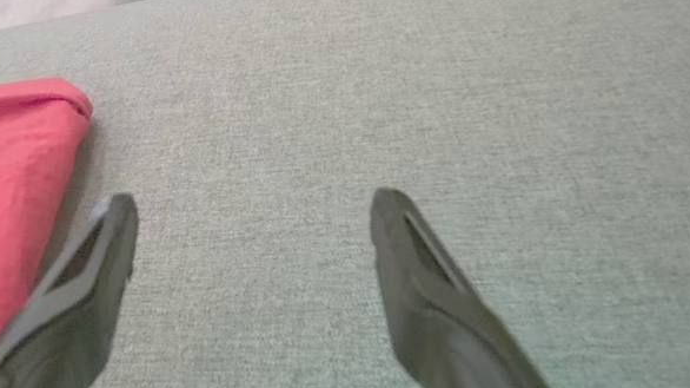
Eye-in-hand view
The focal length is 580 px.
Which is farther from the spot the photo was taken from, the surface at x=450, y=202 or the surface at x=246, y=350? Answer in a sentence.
The surface at x=450, y=202 is further away.
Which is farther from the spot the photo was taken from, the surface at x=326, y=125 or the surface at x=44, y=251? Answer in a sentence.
The surface at x=326, y=125 is further away.
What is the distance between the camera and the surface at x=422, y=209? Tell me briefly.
Maybe 19.0cm.
